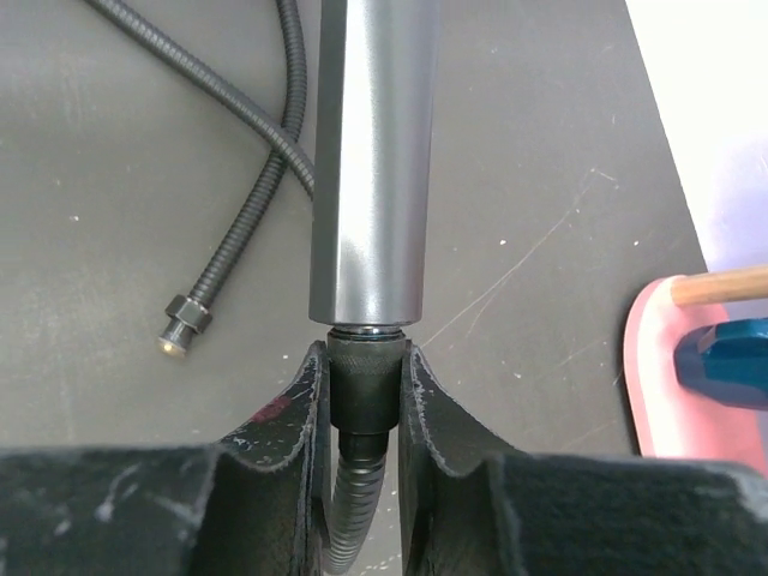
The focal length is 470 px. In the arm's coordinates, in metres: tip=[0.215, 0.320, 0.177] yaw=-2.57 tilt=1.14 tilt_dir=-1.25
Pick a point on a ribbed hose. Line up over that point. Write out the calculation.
Ribbed hose: pixel (241, 102)
Going straight down, the gripper lands at: (245, 371)
Offset right in the picture ≈ -0.018 m
Offset up in the picture ≈ 0.168 m
Picture right, in the arm's axes = (cos(yaw), sin(yaw)) = (cos(-2.57), sin(-2.57)) = (-0.841, -0.541)
Picture up, in the arm's axes = (-sin(yaw), cos(yaw)) = (0.541, -0.841)
Move = offset right · picture right + offset up · picture up = -0.018 · (-0.841, -0.541) + 0.168 · (0.541, -0.841) = (0.106, -0.132) m
Target = tip + move = (0.215, 0.320) + (0.106, -0.132) = (0.321, 0.188) m
Distance to move = √(0.106² + (-0.132)²) = 0.169 m
Already lined up (within 0.02 m)? 0.169 ≥ 0.02, so no
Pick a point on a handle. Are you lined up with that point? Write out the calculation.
Handle: pixel (748, 282)
Going straight down, the gripper lands at: (245, 371)
Offset right in the picture ≈ 0.394 m
Offset up in the picture ≈ 0.081 m
Picture right, in the arm's axes = (cos(yaw), sin(yaw)) = (cos(-2.57), sin(-2.57)) = (-0.841, -0.541)
Picture up, in the arm's axes = (-sin(yaw), cos(yaw)) = (0.541, -0.841)
Move = offset right · picture right + offset up · picture up = 0.394 · (-0.841, -0.541) + 0.081 · (0.541, -0.841) = (-0.288, -0.281) m
Target = tip + move = (0.215, 0.320) + (-0.288, -0.281) = (-0.073, 0.039) m
Distance to move = √((-0.288)² + (-0.281)²) = 0.402 m
Lined up (within 0.02 m)? 0.402 ≥ 0.02, so no
